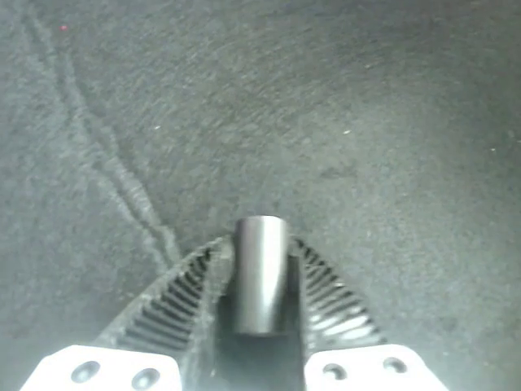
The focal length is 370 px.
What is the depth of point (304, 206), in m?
0.12
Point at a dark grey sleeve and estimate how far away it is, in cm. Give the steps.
Position in the image: (260, 285)
Edge pixels: (261, 335), (262, 216)
Size in the image = sqrt((262 - 261)**2 + (335 - 216)**2) = 119 px
Physical size ~ 3.3 cm
Depth = focal length * physical size / size in the image = 370 * 3.3 / 119 = 10.3 cm
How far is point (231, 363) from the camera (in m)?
0.10
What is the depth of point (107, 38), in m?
0.14
